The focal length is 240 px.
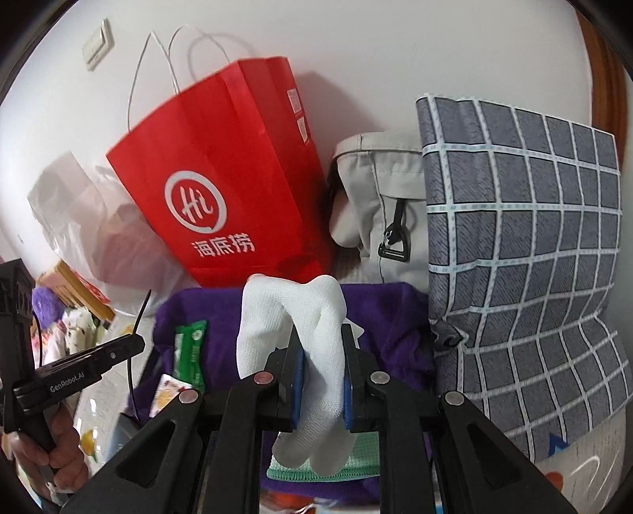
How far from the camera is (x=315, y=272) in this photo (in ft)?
0.966

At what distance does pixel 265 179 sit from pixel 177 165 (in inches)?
3.91

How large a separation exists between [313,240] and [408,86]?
8.89 inches

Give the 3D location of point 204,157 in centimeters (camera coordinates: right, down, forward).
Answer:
(-11.2, -10.6, 19.5)

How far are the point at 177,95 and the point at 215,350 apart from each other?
0.966 ft

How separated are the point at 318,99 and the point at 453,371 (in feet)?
1.056

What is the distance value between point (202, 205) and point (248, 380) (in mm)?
222

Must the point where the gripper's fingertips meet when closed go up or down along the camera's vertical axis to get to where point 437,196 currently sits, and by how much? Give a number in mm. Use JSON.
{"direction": "up", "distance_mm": 86}

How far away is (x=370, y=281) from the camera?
27.4cm

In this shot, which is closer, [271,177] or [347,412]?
[347,412]

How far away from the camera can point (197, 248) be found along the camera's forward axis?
0.961 feet

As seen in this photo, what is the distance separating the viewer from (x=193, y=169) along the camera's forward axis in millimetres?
205

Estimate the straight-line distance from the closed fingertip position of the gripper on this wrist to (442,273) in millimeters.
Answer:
96

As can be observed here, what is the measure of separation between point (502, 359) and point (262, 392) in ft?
0.704

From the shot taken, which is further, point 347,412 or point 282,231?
point 282,231

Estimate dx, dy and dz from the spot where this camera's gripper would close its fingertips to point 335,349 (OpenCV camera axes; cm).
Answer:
(0.4, -0.4, -3.4)

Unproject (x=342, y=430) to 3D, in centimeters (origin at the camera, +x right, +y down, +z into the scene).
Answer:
(0.9, 7.1, 9.0)

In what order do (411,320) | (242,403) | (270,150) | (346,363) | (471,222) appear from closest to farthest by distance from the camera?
(242,403)
(346,363)
(471,222)
(270,150)
(411,320)

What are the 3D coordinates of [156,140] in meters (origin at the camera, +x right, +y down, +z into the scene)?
(-0.171, -0.132, 0.182)

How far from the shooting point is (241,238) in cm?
26.6

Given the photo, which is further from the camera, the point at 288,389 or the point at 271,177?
the point at 271,177

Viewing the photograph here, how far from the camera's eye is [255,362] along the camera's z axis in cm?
12.4

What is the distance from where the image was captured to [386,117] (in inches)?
9.98

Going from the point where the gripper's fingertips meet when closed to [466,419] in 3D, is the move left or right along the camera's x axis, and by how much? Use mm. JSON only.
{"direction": "right", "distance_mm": 41}

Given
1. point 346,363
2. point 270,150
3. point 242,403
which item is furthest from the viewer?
point 270,150

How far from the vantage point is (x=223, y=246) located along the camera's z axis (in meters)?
0.280

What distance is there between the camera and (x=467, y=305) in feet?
0.545
